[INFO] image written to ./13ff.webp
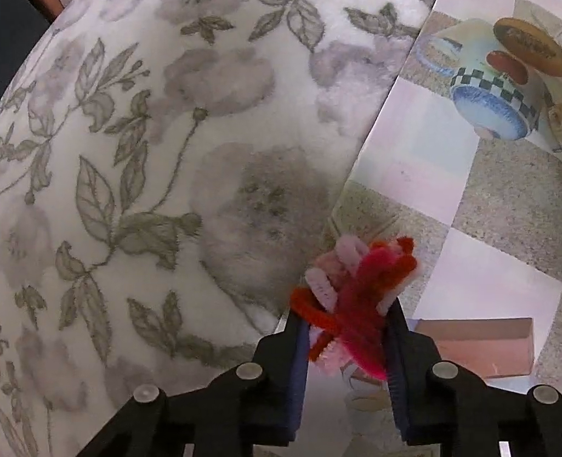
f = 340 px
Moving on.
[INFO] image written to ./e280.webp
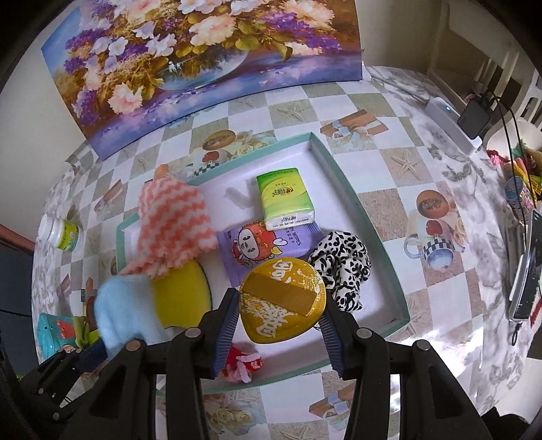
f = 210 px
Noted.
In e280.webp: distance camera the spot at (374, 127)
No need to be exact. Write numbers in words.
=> Ten inches
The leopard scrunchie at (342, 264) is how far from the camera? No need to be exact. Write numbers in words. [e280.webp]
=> Seven inches
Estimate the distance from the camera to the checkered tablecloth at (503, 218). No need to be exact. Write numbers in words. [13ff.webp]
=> Five inches
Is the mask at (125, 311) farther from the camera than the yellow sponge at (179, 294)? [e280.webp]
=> No
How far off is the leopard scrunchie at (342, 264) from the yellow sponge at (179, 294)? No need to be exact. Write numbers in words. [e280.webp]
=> Six inches
